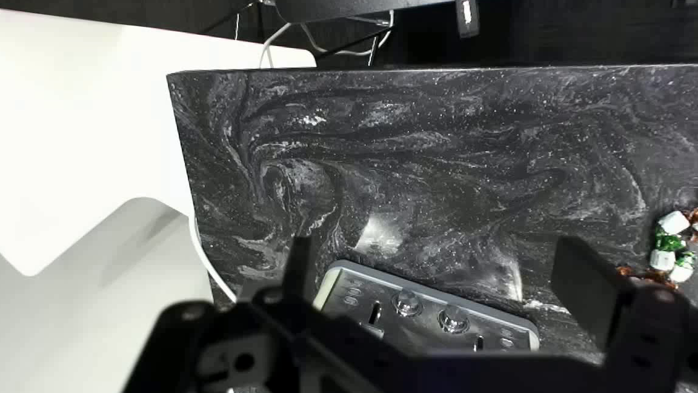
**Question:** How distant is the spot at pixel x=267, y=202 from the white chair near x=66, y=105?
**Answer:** 0.542 m

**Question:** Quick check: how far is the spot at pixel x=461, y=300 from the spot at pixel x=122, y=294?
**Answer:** 0.794 m

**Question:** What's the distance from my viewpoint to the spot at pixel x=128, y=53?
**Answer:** 0.908 m

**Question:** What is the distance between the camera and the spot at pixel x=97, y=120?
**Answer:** 0.919 m

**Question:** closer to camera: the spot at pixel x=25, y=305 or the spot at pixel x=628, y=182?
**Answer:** The spot at pixel x=628, y=182

